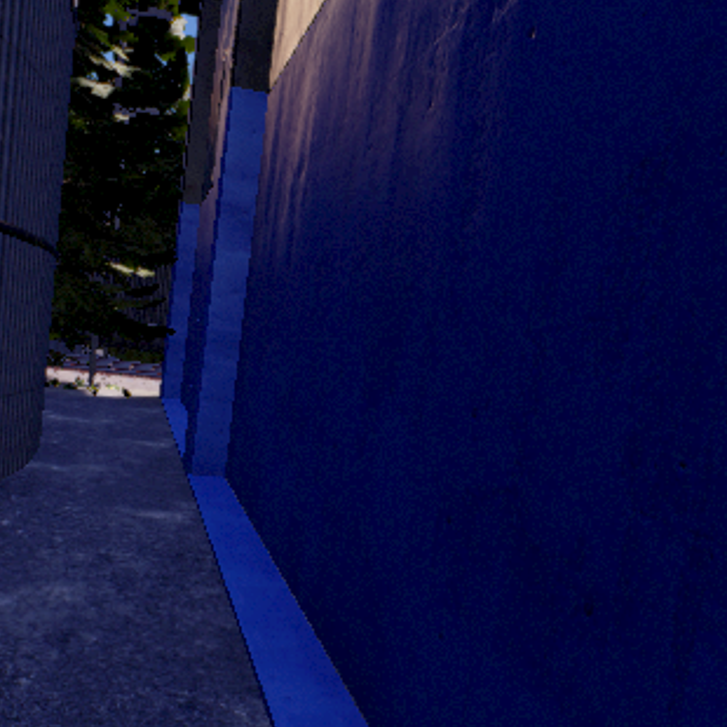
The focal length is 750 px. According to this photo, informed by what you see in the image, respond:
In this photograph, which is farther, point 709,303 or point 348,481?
point 348,481

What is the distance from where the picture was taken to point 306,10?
26.1 ft

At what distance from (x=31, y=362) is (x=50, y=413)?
17.9 ft

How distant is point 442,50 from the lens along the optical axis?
4068 millimetres

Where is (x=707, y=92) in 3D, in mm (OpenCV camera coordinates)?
(898, -701, 2125)

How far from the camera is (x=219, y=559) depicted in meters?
6.35

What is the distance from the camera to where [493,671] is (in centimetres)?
272

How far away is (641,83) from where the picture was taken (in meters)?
2.41

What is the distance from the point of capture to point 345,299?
5.25 meters

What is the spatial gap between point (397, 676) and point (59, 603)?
106 inches

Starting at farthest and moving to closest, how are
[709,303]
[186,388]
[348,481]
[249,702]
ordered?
[186,388] > [348,481] > [249,702] > [709,303]

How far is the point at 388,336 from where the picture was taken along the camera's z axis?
431 centimetres

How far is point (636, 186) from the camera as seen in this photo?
2349 mm

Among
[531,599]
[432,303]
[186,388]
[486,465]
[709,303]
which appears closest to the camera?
[709,303]

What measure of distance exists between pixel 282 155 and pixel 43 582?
16.8 feet

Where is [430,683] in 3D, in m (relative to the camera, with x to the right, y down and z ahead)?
(0.29, 1.42, 3.21)

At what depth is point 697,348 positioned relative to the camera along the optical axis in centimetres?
201

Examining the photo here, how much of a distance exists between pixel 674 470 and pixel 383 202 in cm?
305

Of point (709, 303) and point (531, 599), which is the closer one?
point (709, 303)

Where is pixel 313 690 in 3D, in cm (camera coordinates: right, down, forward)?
(-30, 190, 416)

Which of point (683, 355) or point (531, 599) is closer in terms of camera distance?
point (683, 355)

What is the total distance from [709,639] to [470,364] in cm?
213

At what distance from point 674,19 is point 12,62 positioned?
23.5 feet
